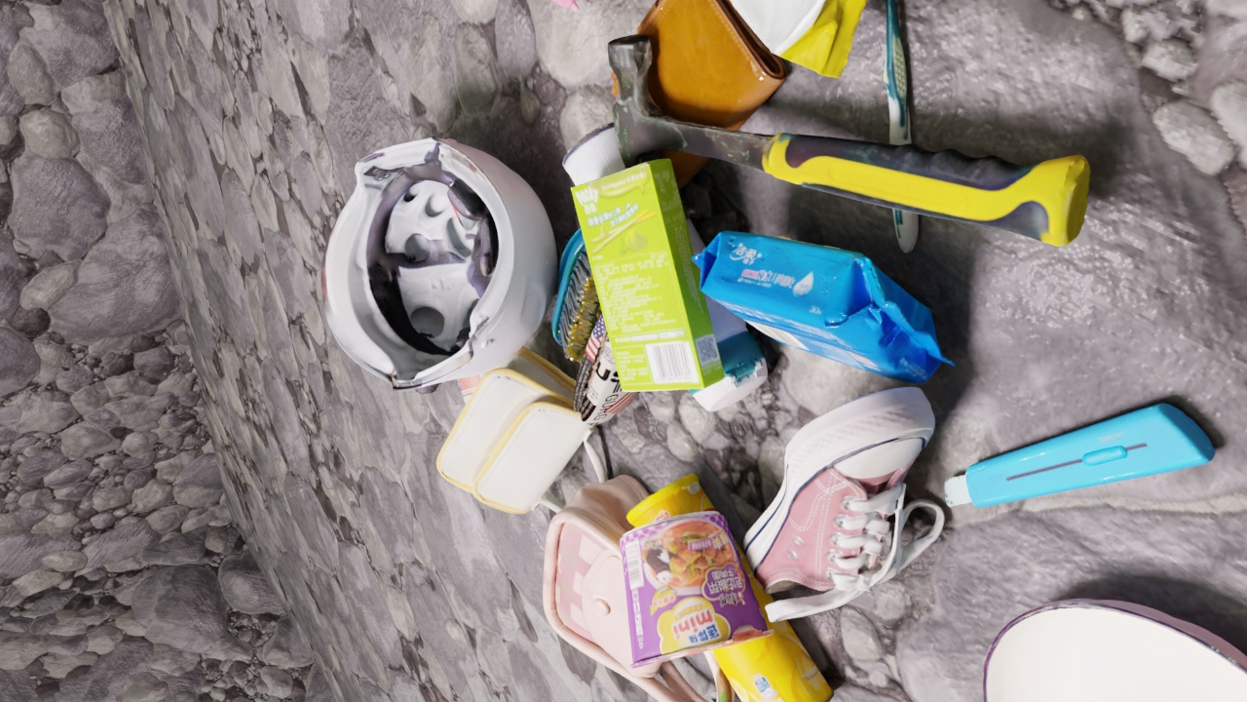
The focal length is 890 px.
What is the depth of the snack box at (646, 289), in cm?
62.9
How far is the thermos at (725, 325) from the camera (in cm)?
67.8
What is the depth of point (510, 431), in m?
0.872
